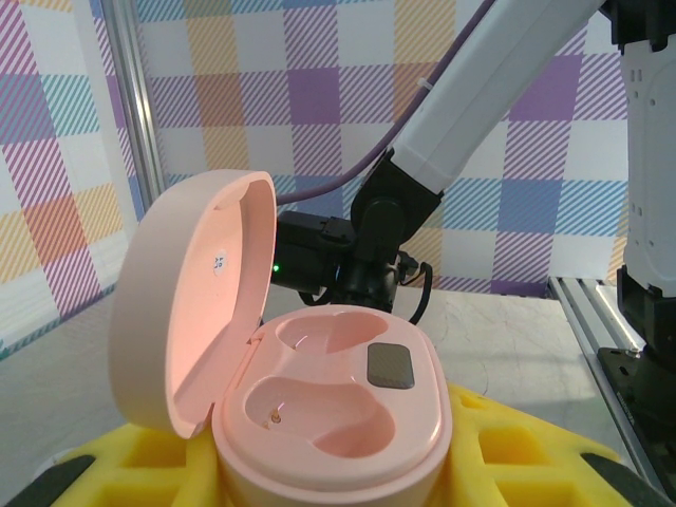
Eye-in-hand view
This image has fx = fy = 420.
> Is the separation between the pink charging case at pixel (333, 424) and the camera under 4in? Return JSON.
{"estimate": true}
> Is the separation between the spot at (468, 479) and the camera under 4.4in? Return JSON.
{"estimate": true}
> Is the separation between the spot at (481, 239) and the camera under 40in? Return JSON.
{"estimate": true}
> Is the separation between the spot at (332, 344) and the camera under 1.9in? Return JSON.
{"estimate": false}
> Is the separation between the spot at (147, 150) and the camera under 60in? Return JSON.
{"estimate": true}
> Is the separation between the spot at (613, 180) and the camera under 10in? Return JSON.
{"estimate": false}
